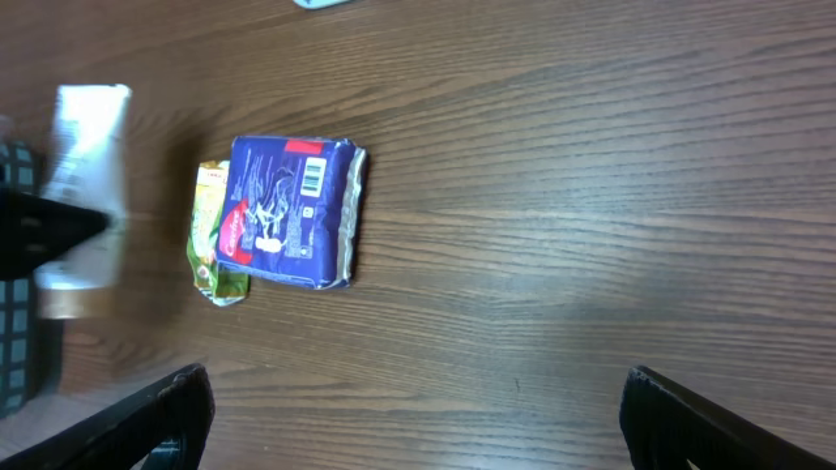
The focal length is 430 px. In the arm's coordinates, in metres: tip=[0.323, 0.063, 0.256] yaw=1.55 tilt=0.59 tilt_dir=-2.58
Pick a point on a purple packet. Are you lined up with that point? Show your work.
Purple packet: at (294, 187)
Spot straight below the gripper: (531, 294)
Offset right in the image ≈ -0.191 m
Offset up in the image ≈ 0.090 m
Image right, in the arm's axes = (cos(yaw), sin(yaw)) = (cos(1.55), sin(1.55)) = (0.021, 1.000)
Image up, in the arm's axes = (-sin(yaw), cos(yaw)) = (-1.000, 0.021)
Move = offset right · image right + offset up · image up = -0.191 · (0.021, 1.000) + 0.090 · (-1.000, 0.021) = (-0.094, -0.189) m
New position = tip + move = (0.323, 0.063) + (-0.094, -0.189) = (0.229, -0.126) m
Length of the move = √((-0.094)² + (-0.189)²) = 0.211 m
Lined up (within 0.02 m)? 0.211 ≥ 0.02, so no
